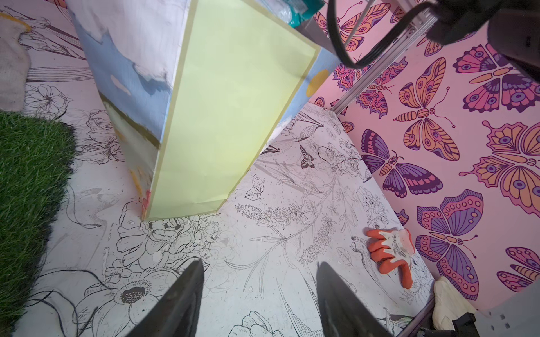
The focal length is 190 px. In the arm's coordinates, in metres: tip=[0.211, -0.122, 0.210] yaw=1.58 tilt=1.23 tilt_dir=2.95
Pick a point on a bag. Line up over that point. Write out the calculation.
Bag: pixel (233, 116)
Where the gripper would land: (171, 314)
Offset right in the image ≈ -0.018 m, after correcting for the viewing angle (in raw pixels, the point is right of the landing spot)
Offset up in the image ≈ 0.121 m
Image right, in the arm's axes = (cos(yaw), sin(yaw)) = (cos(1.58), sin(1.58)) = (-0.009, 1.000)
Image up, in the arm's axes = (-sin(yaw), cos(yaw)) = (-1.000, -0.009)
Move = offset right × image right + offset up × image up = -0.018 × (-0.009, 1.000) + 0.121 × (-1.000, -0.009) = (-0.121, -0.019) m
Target = tip + move = (0.211, -0.122) + (-0.121, -0.019) = (0.090, -0.141) m
Distance to move = √((-0.121)² + (-0.019)²) = 0.122 m
Lined up already (within 0.02 m)? 0.122 ≥ 0.02, so no
